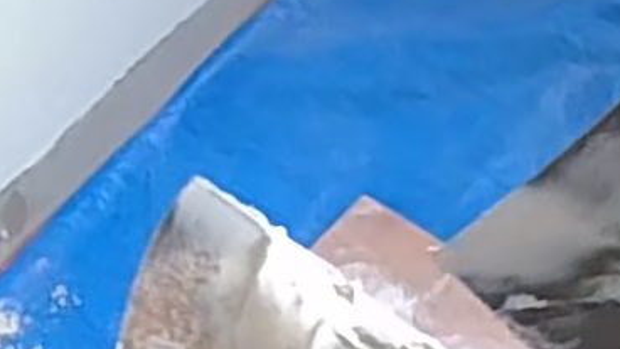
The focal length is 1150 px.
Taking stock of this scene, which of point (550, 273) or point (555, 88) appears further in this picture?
point (555, 88)

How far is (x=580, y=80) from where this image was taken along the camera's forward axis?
1.206 meters

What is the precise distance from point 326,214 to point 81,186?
229 mm

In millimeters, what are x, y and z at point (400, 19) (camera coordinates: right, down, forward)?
(97, -167, 1241)

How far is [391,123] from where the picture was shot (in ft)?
3.806

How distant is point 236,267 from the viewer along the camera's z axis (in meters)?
0.455

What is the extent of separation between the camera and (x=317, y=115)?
1163mm

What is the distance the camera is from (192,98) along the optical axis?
117.1 cm

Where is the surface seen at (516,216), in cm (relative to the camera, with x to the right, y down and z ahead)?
(8.4, 1.7, 46.8)

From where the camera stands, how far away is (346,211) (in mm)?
1081

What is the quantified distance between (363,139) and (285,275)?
0.715 meters

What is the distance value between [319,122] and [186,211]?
70.0 cm

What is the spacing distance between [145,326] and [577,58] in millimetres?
866

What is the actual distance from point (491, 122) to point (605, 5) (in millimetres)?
225

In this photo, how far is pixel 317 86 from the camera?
1180 mm

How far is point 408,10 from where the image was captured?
1250mm

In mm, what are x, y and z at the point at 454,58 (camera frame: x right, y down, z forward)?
(152, -123, 1215)

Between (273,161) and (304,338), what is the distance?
2.380 feet

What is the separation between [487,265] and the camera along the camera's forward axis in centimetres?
47.3

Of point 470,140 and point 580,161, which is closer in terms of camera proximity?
point 580,161

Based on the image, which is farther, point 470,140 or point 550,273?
point 470,140
